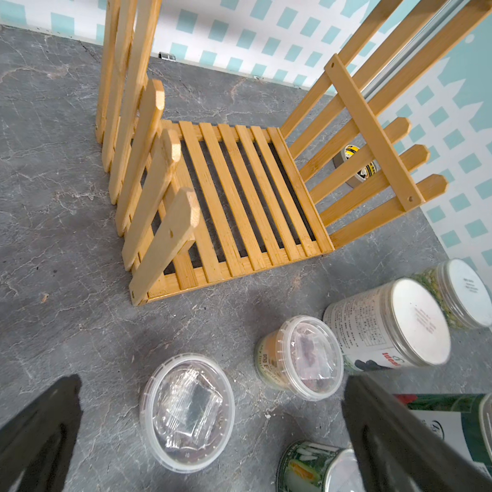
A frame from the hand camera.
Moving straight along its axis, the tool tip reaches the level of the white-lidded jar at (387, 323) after 14.8 cm.
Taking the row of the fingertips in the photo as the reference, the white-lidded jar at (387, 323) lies above it.
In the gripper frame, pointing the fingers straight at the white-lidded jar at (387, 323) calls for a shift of 17.9 cm to the right and 10.9 cm down.
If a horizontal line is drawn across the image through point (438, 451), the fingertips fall above it.
